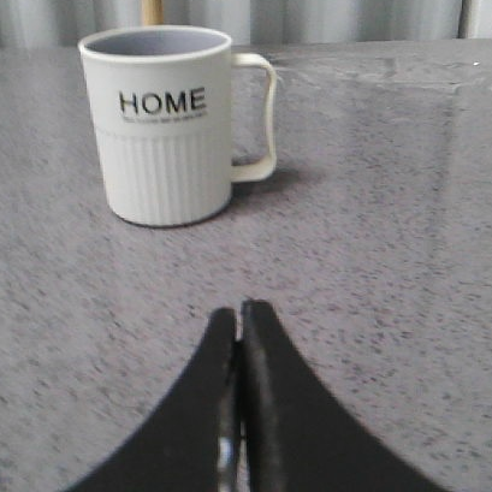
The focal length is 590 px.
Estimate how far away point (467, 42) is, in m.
0.720
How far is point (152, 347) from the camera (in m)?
0.239
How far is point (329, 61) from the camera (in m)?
0.651
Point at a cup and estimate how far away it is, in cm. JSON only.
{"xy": [156, 79], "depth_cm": 28.5}
